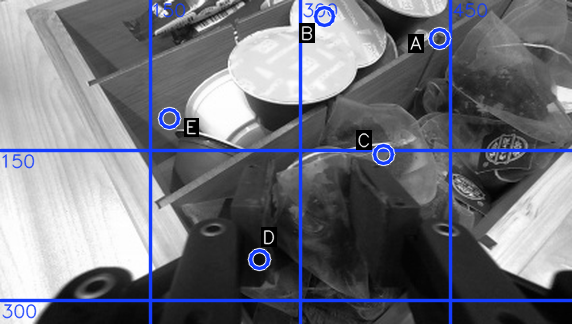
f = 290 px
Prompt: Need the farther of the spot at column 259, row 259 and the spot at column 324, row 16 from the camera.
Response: spot at column 324, row 16

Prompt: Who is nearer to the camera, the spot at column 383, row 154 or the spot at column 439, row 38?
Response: spot at column 383, row 154

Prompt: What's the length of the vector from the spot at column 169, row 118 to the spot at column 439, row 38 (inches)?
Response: 6

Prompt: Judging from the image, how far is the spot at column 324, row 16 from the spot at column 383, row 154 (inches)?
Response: 3

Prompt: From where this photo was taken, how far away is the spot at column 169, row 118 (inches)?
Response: 6

